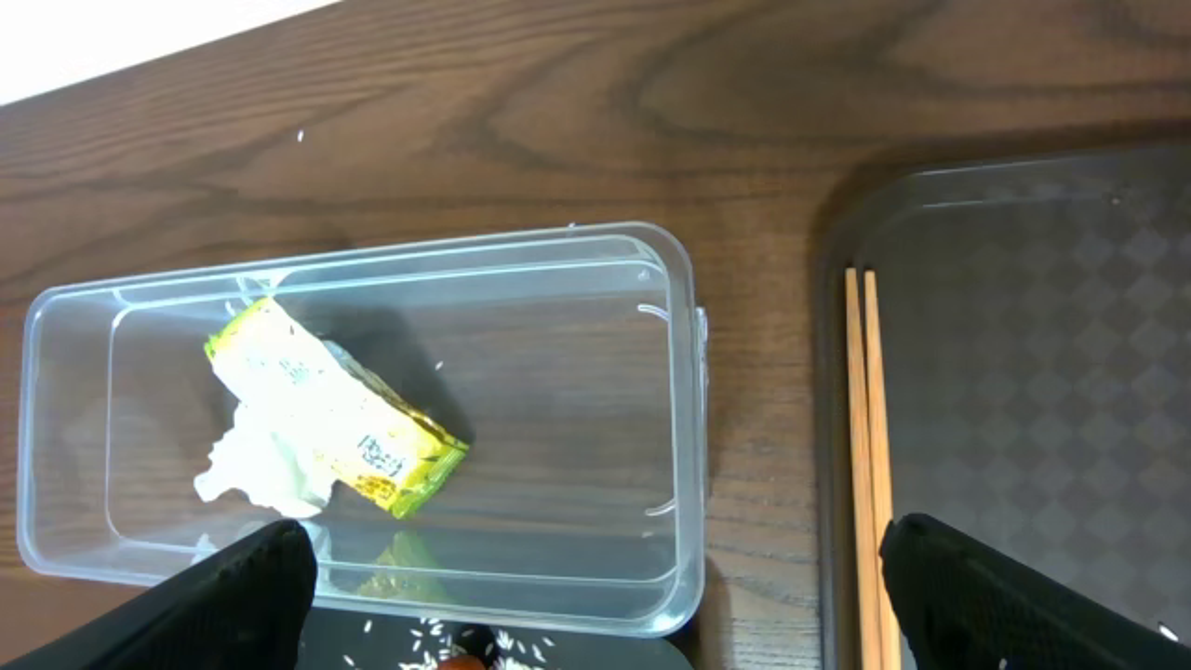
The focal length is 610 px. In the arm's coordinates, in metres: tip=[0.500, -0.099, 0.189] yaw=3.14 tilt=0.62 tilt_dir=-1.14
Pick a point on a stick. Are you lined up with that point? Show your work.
Stick: at (879, 419)
Going straight down, the gripper lands at: (684, 475)
Error right in the image ≈ 0.069 m
Error up in the image ≈ 0.015 m
Image right, in the arm's axes = (cos(yaw), sin(yaw)) = (cos(3.14), sin(3.14)) = (-1.000, 0.002)
Image up, in the arm's axes = (-sin(yaw), cos(yaw)) = (-0.002, -1.000)
Move = error right · image right + error up · image up = 0.069 · (-1.000, 0.002) + 0.015 · (-0.002, -1.000) = (-0.069, -0.015) m
New position = tip + move = (0.500, -0.099) + (-0.069, -0.015) = (0.431, -0.114) m
Distance to move = √((-0.069)² + (-0.015)²) = 0.071 m
Lined up (within 0.02 m)? 0.071 ≥ 0.02, so no
